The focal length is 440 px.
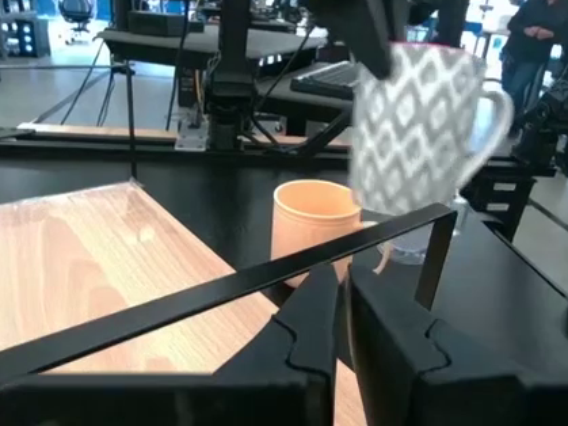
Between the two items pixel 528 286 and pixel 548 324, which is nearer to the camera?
pixel 548 324

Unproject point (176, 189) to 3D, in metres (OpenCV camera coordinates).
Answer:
(-0.154, -0.034, 0.641)

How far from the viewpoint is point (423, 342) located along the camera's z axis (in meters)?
0.065

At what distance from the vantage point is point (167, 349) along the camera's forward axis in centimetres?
29.1

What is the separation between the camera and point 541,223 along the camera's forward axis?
2.909 meters

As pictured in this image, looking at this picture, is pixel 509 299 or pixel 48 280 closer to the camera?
pixel 48 280

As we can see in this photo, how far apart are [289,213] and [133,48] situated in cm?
96.0

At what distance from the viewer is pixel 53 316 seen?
31.2cm

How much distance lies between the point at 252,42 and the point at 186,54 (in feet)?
0.815

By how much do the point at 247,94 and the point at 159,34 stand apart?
0.604 meters

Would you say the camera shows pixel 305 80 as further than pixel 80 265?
Yes

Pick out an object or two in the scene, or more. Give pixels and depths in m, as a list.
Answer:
- white mug (415, 132): 0.265 m

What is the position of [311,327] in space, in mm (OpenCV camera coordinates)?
(4, 18, 71)

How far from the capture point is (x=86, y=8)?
15.739 feet

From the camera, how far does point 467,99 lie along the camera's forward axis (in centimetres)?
26.0

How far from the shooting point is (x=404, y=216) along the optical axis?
0.198 meters

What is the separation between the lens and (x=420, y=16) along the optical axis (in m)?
0.352

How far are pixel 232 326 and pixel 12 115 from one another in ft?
13.344
